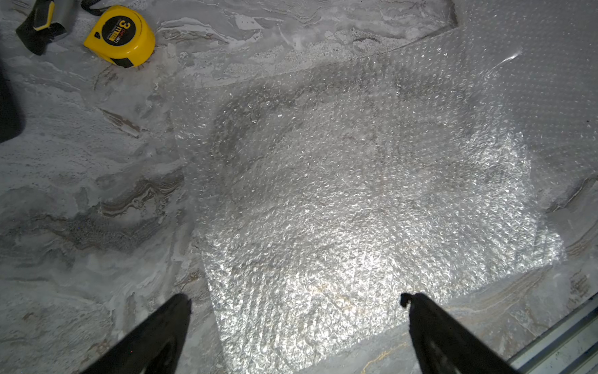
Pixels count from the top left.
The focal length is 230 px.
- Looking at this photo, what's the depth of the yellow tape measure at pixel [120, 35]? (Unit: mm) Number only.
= 244
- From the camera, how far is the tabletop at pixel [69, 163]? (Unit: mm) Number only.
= 247
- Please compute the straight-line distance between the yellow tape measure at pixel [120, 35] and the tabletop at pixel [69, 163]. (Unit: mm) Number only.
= 141
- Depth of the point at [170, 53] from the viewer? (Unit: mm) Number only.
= 274
